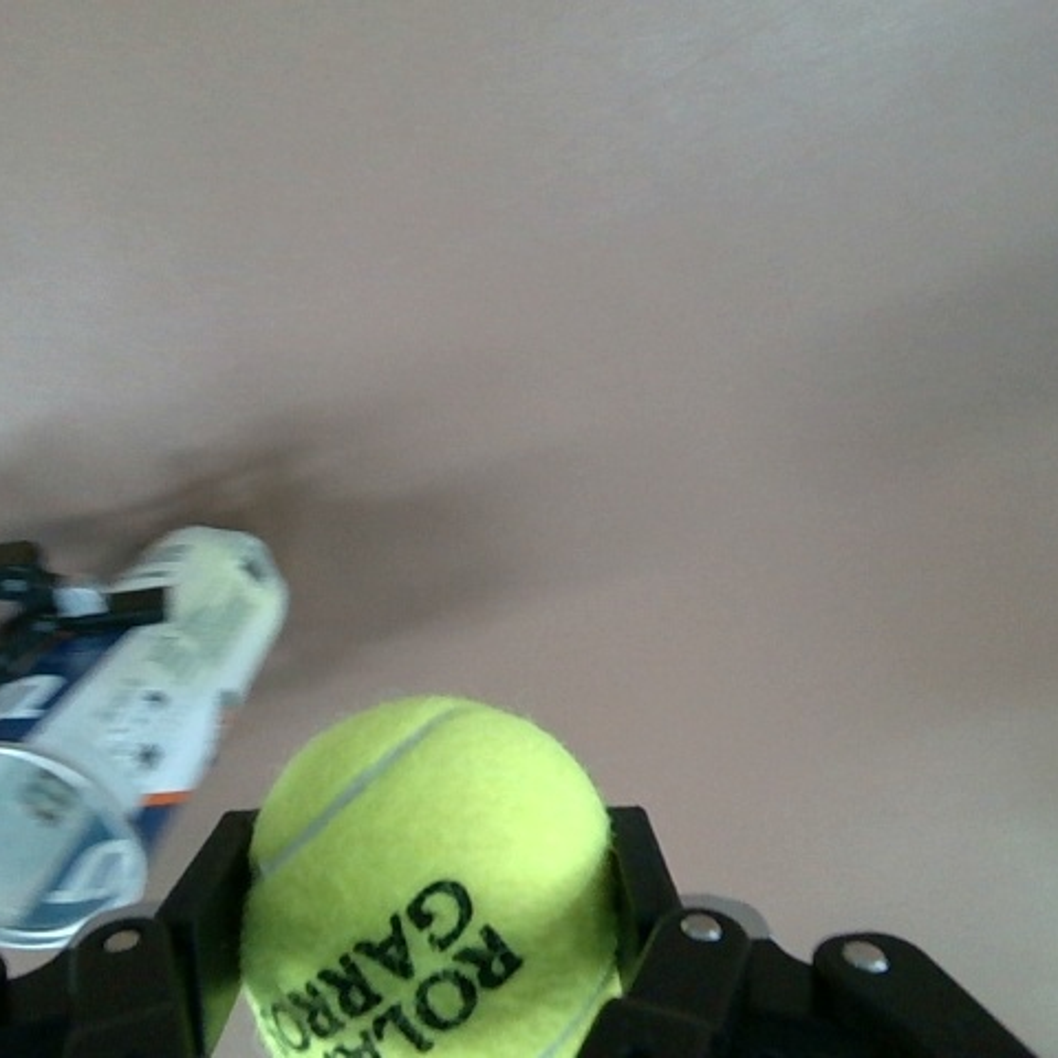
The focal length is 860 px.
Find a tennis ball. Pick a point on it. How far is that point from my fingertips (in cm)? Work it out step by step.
Where the fingertips would meet: at (433, 843), depth ≈ 16.4 cm
Tennis ball: at (428, 904), depth ≈ 12.0 cm
Forward = object depth - fingertip depth = 12.0 - 16.4 = -4.4 cm
Right of the fingertips ≈ 0.2 cm
Down from the fingertips ≈ -0.7 cm
Total distance = sqrt(forward^2 + right^2 + down^2) = sqrt((-4.4)^2 + 0.2^2 + (-0.7)^2) = 4.5 cm
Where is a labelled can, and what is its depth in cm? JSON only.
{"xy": [16, 832], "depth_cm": 31.1}
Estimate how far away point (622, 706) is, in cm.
47.6
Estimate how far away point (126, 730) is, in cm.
28.2
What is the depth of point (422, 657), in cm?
46.9
